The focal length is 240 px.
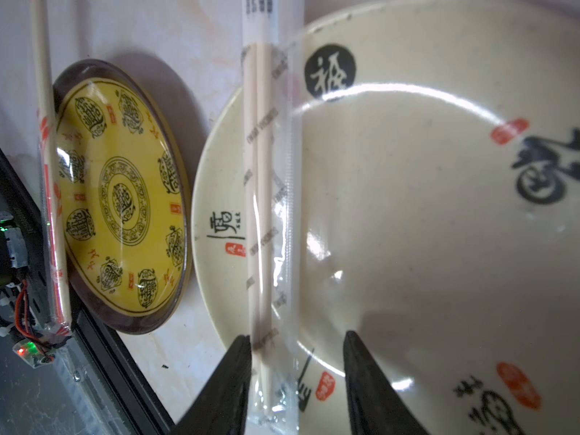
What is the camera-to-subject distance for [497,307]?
76 mm

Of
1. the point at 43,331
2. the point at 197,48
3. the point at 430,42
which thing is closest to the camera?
the point at 430,42

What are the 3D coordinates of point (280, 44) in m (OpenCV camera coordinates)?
(-0.003, -0.055, 0.081)

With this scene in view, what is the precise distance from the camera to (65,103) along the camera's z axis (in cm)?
15.9

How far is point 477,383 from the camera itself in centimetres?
8.2

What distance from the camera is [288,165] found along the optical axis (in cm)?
9.2

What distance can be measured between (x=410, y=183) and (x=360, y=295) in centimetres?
4.5

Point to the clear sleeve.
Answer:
(270, 211)

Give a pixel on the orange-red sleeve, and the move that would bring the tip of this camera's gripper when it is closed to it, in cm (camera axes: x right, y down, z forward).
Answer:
(51, 225), offset (-16.5, -4.3, 7.4)

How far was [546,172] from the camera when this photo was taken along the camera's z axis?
63 mm

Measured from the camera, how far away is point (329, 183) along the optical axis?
94 millimetres

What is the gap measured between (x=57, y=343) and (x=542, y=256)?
35.6cm

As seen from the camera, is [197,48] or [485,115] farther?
[197,48]

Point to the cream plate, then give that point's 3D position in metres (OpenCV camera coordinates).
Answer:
(427,225), at (0.047, 0.002, 0.082)

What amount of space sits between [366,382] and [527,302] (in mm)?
54

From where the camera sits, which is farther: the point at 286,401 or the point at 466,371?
the point at 286,401

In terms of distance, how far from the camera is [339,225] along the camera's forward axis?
96mm

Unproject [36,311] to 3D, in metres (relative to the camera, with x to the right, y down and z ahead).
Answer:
(-0.247, 0.086, 0.247)

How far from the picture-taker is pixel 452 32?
62 millimetres

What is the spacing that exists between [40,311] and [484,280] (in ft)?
1.141
